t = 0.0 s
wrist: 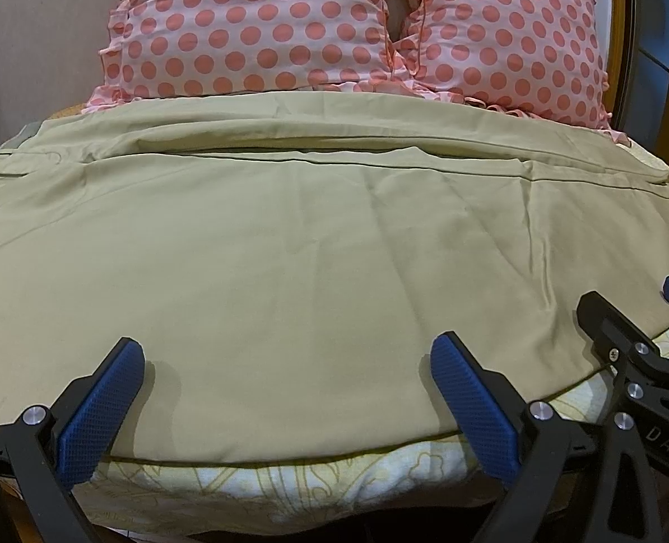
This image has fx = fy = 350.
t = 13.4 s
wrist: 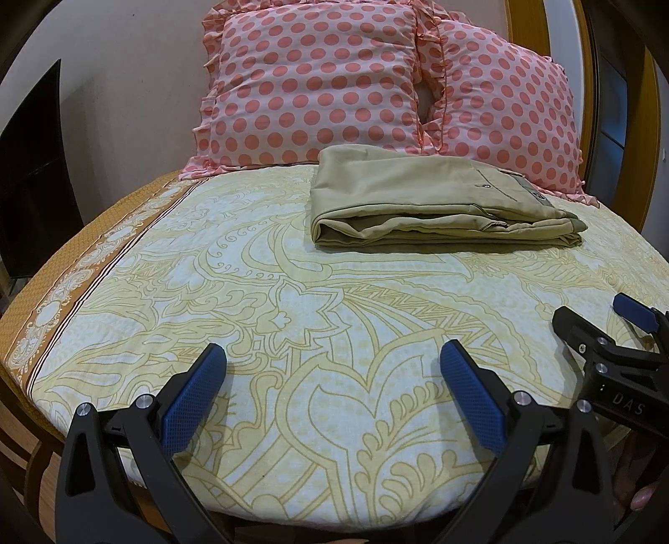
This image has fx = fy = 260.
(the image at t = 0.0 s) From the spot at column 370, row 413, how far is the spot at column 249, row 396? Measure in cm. About 4.0 centimetres.
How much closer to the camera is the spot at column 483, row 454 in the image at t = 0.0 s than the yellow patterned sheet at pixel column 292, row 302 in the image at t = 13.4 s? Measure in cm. 7.7 centimetres.
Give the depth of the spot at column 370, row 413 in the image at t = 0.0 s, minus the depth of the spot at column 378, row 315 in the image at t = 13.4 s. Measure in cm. -3.7 centimetres.
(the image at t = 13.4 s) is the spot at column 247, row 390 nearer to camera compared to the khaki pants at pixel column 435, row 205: Yes.
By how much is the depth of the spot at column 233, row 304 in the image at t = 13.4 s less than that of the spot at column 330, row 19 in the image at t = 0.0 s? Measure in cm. 25.0 centimetres.
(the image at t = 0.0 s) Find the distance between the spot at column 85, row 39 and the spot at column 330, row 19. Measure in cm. About 49.4 centimetres.
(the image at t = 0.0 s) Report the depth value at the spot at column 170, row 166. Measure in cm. About 22.3 centimetres.
